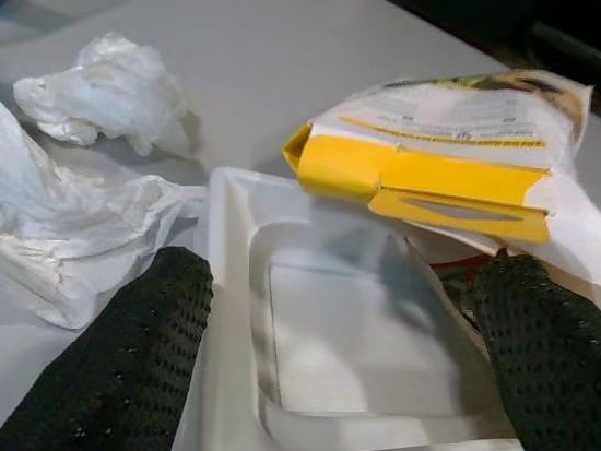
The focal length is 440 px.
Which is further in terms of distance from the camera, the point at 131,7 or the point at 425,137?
the point at 131,7

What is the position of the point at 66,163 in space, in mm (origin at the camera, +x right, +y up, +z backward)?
(-88, 23, -166)

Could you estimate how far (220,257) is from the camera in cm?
12.1

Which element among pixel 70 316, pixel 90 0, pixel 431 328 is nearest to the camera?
pixel 70 316

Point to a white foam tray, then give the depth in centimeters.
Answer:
(339, 358), 13.9 centimeters

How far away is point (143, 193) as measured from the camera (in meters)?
0.157

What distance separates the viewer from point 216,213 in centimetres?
13.1

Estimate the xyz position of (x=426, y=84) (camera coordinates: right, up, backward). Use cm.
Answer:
(5.4, 6.0, -18.6)

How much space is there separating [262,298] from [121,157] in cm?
8.0

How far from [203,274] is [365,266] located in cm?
8.7

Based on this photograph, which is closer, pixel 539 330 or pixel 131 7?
pixel 539 330

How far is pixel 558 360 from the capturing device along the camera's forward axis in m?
0.069

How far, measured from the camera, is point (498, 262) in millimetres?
92

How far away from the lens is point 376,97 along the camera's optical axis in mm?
175

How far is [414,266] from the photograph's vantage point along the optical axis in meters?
0.171

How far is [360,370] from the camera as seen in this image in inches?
5.40

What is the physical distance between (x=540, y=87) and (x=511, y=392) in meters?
0.144

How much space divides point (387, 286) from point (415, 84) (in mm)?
89
